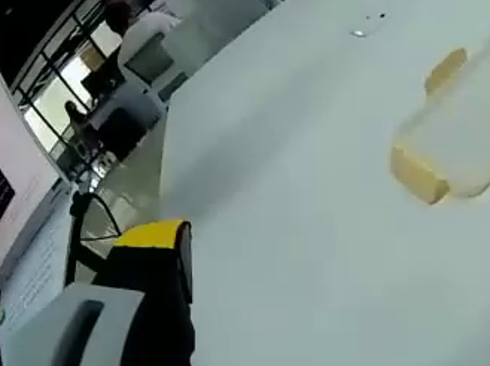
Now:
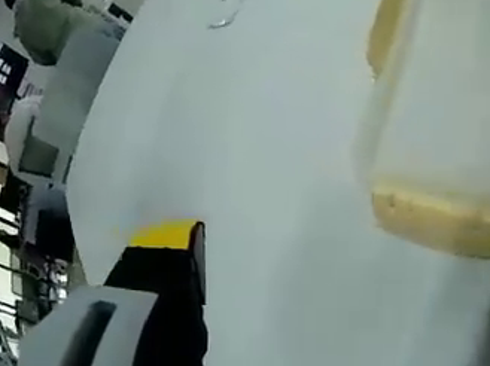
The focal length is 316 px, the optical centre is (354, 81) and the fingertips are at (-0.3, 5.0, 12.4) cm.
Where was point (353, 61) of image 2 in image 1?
[423, 85]
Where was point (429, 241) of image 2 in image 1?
[410, 186]
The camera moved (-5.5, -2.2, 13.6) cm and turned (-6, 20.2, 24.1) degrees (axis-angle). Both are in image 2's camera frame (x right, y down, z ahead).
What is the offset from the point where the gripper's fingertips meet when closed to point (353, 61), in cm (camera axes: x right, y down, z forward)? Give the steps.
Same point in image 1: (423, 85)
Lens distortion: small
With the camera's turn undone = (423, 85) rotated by (6, -20.2, -24.1) degrees = (302, 47)
Shift in x = 302 - 353 = -51 px
Pixels from centre = 302 - 354 = -52 px
Depth = (focal length × move right - pixels from centre × move ahead) / shift = (316 × (-5.5) - (-52) × 13.6) / (-51) = (-1738 - (-707.2)) / (-51) = -1030.8 / (-51) = 20.2 cm
Right of the camera = (x - centre x) × depth / focal length = (353 - 354) × 20.2 / 316 = -0.1 cm
Down from the camera = (y - centre y) × depth / focal length = (61 - 81) × 20.2 / 316 = -1.3 cm
From the fingertips = (right, down, depth) - fingertips = (-0.1, -1.3, 20.2) - (-0.3, 5.0, 12.4) = (0.2, -6.3, 7.8) cm
Between the fingers? no
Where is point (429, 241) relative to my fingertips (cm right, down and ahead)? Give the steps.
Same point in image 1: (410, 186)
Lens distortion: large, but it mostly cancels out here
With the camera's turn undone = (410, 186) rotated by (6, -20.2, -24.1) degrees = (330, 142)
Shift in x = 330 - 429 = -99 px
Pixels from centre = 330 - 354 = -24 px
Depth = (focal length × move right - pixels from centre × move ahead) / shift = (316 × (-5.5) - (-24) × 13.6) / (-99) = (-1738 - (-326.4)) / (-99) = -1411.6 / (-99) = 14.3 cm
Right of the camera ≈ 3.8 cm
Down from the camera ≈ 8.2 cm
From the fingertips = (right, down, depth) - fingertips = (3.8, 8.2, 14.3) - (-0.3, 5.0, 12.4) = (4.1, 3.2, 1.9) cm
Between the fingers? no
